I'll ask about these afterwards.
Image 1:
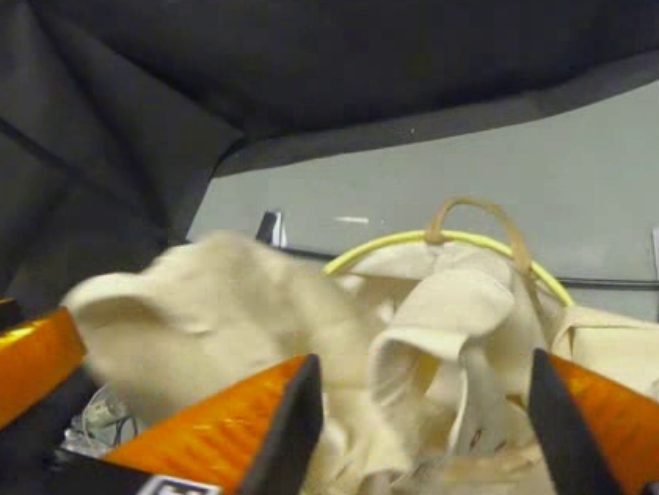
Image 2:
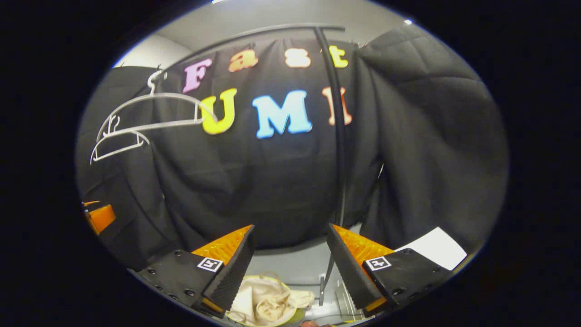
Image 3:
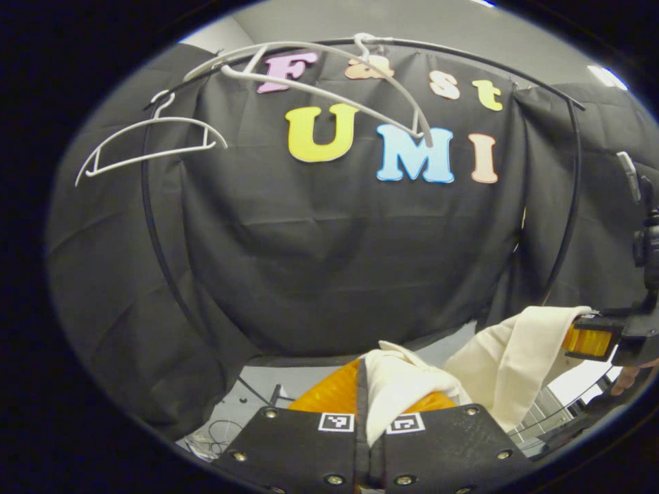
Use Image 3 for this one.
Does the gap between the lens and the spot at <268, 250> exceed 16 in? yes
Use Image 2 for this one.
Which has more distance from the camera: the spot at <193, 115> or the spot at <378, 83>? the spot at <193, 115>
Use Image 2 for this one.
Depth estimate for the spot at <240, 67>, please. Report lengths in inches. 29.7 in
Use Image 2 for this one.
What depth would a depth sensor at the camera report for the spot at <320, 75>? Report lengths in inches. 30.7 in
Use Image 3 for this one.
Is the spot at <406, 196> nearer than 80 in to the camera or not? yes
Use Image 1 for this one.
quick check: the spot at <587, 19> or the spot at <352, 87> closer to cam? the spot at <587, 19>
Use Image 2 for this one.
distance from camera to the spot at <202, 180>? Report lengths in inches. 32.3 in
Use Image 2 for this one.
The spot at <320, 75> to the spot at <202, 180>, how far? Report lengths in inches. 44.1 in
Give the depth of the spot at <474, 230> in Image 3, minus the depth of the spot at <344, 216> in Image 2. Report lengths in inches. -7.8 in
